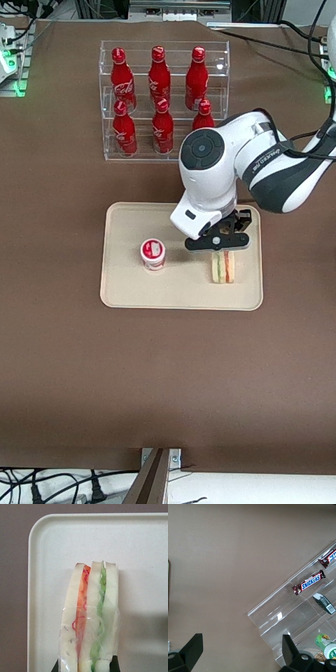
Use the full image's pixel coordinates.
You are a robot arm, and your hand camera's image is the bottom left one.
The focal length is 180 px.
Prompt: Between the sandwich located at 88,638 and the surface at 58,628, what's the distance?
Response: Approx. 0.113 meters

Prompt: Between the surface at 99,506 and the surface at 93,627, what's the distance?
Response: Approx. 0.157 meters

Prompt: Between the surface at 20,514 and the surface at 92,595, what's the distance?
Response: Approx. 0.167 meters

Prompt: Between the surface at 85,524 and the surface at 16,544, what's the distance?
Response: Approx. 0.101 meters

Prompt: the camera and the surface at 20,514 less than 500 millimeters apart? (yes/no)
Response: Yes

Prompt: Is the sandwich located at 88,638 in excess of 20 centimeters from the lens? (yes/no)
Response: No

